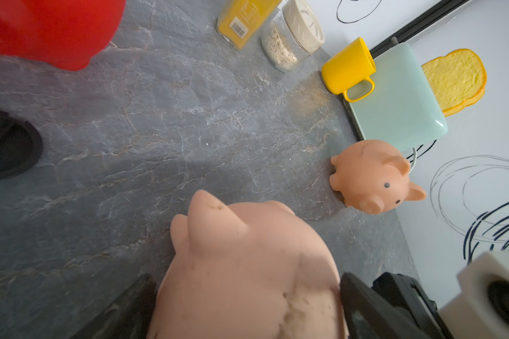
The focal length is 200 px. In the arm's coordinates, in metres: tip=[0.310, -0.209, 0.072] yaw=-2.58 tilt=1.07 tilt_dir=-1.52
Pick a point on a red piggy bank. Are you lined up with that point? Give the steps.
Red piggy bank: at (51, 27)
Spot straight below the gripper: (246, 278)
Gap right in the picture ≈ -0.099 m
Gap up in the picture ≈ 0.099 m
Picture right, in the arm's axes = (cos(yaw), sin(yaw)) = (cos(-2.58), sin(-2.58)) = (-0.846, -0.533)
Picture up, in the arm's axes = (-sin(yaw), cos(yaw)) = (0.533, -0.846)
Move = gap right · picture right + gap up · picture up = -0.099 · (-0.846, -0.533) + 0.099 · (0.533, -0.846) = (0.137, -0.031) m
Goal = tip + move = (0.310, -0.209) + (0.137, -0.031) = (0.447, -0.240) m
Length of the move = √(0.137² + (-0.031)²) = 0.140 m
Lined up (within 0.02 m)? 0.140 ≥ 0.02, so no
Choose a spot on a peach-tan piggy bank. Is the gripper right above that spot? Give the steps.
Peach-tan piggy bank: at (374, 184)
Spot straight below the gripper: (246, 278)
Gap right in the picture ≈ 0.247 m
Gap up in the picture ≈ 0.098 m
Picture right, in the arm's axes = (cos(yaw), sin(yaw)) = (cos(-2.58), sin(-2.58)) = (-0.846, -0.533)
Picture up, in the arm's axes = (-sin(yaw), cos(yaw)) = (0.533, -0.846)
Move = gap right · picture right + gap up · picture up = 0.247 · (-0.846, -0.533) + 0.098 · (0.533, -0.846) = (-0.157, -0.215) m
Goal = tip + move = (0.310, -0.209) + (-0.157, -0.215) = (0.153, -0.424) m
Length of the move = √((-0.157)² + (-0.215)²) = 0.266 m
Lined up (within 0.02 m)? 0.266 ≥ 0.02, so no
